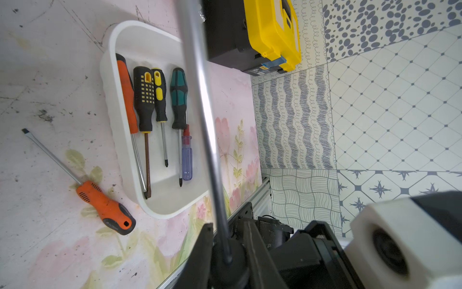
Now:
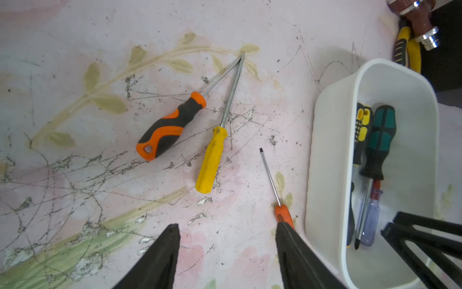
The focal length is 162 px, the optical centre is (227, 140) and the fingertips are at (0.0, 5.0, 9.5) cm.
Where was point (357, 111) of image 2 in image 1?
[141, 73]
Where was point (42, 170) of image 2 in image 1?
out of view
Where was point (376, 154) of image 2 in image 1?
[177, 109]
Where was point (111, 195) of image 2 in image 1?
out of view
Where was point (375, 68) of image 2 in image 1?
[139, 31]
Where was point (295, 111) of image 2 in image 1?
[74, 77]
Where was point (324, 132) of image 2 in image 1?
[110, 96]
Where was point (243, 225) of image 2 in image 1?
[27, 226]
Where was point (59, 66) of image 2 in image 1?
out of view
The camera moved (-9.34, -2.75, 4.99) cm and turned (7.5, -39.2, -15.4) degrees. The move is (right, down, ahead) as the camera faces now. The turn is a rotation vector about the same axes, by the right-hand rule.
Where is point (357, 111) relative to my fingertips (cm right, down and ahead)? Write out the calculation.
In image 1: (141, 73)
Lens distortion: small
Without the rotation = (141, 73) rotated by (-7.5, 39.2, 15.4) degrees = (275, 97)
Disparity in x = 275 − 357 = -82 px
Pixels from centre = 275 − 227 = 48 px
Depth = (focal length × move right − pixels from centre × move ahead) ÷ disparity = (162 × (-9.34) − 48 × 4.99) ÷ (-82) = (-1513.08 − 239.52) ÷ (-82) = -1752.6 ÷ (-82) = 21.4 cm
Right of the camera ≈ 17.1 cm
Down from the camera ≈ -3.6 cm
Offset = (right, down, depth) − fingertips = (17.1, -3.6, 21.4) − (0.0, 5.0, 9.5) = (17.1, -8.6, 11.9) cm
Would closing now pinch that exact spot? no
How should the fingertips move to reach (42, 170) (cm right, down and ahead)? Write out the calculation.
In image 1: out of view, so can't triangulate
Depth by eye ≈ 14.1 cm
Right of the camera = (x − centre x) × depth ÷ focal length = (42 − 227) × 14.1 ÷ 162 = -16.1 cm
Down from the camera = (y − centre y) × depth ÷ focal length = (170 − 140) × 14.1 ÷ 162 = 2.6 cm
Offset = (right, down, depth) − fingertips = (-16.1, 2.6, 14.1) − (0.0, 5.0, 9.5) = (-16.1, -2.4, 4.6) cm
Would closing now pinch that exact spot? no
